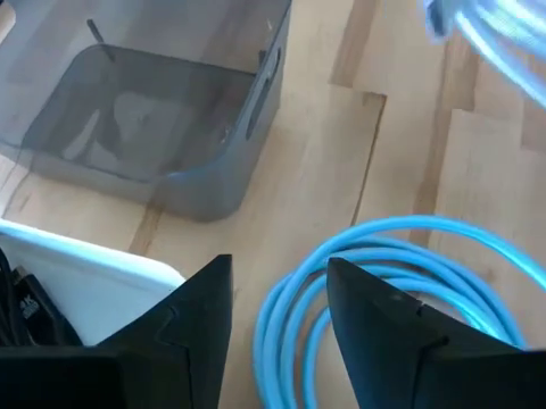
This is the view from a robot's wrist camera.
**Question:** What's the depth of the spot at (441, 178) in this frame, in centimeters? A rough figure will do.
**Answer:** ~24 centimeters

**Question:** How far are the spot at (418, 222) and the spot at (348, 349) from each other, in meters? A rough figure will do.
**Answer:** ~0.14 meters

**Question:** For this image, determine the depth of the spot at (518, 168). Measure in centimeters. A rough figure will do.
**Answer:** ~24 centimeters

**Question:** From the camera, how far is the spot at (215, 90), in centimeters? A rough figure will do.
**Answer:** ~27 centimeters

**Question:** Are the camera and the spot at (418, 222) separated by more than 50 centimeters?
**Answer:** No

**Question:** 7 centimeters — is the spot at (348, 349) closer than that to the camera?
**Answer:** No

